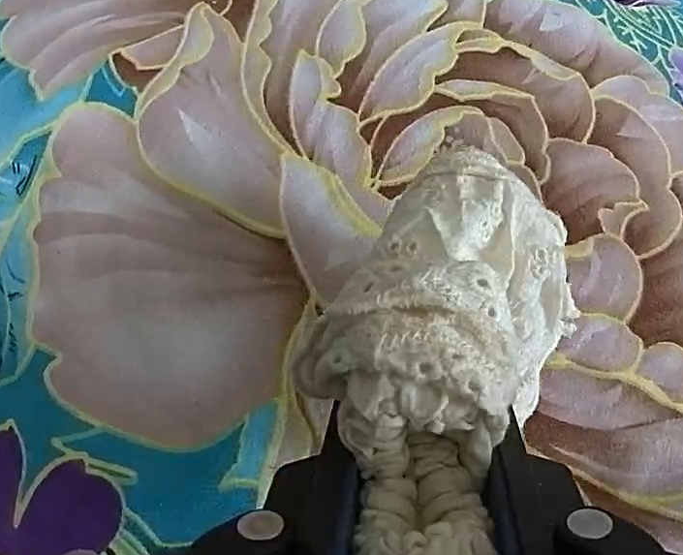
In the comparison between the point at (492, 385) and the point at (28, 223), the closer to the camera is the point at (492, 385).
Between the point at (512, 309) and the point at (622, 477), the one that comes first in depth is the point at (512, 309).
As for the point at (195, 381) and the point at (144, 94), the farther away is the point at (144, 94).
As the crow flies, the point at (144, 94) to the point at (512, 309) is 0.144 meters.
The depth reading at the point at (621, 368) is 0.169 meters.
